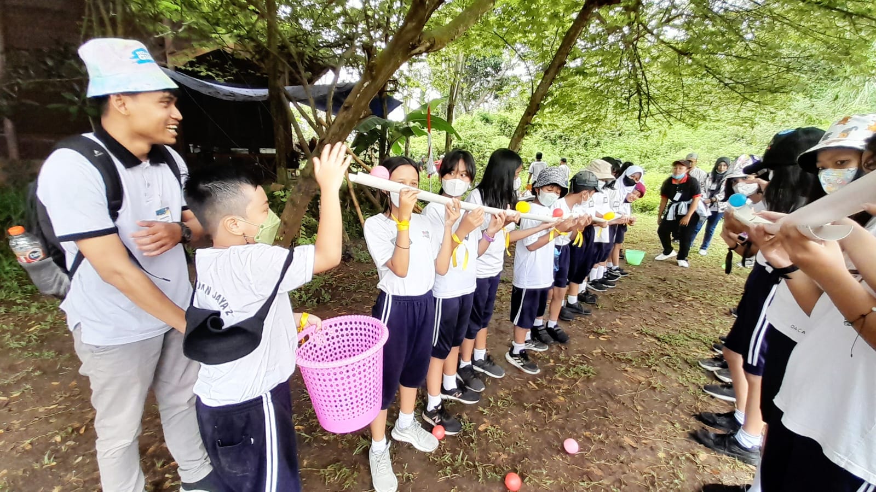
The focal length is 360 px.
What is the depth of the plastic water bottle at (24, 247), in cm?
148.3
